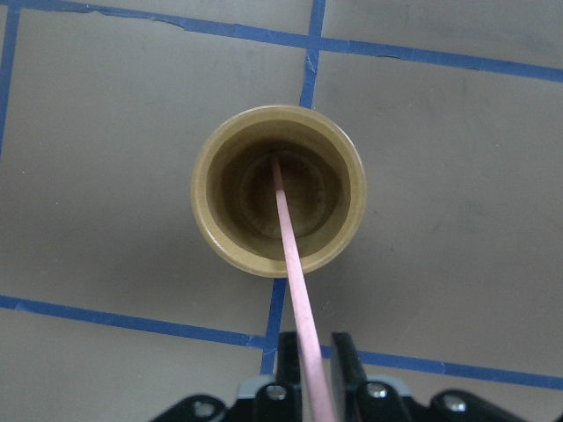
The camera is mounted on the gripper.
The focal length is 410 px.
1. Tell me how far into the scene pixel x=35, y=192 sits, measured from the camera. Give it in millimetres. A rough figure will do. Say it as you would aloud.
three hundred twenty-five millimetres
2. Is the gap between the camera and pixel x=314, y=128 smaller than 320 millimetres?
yes
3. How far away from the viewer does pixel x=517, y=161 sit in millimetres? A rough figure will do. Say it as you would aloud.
three hundred fifteen millimetres
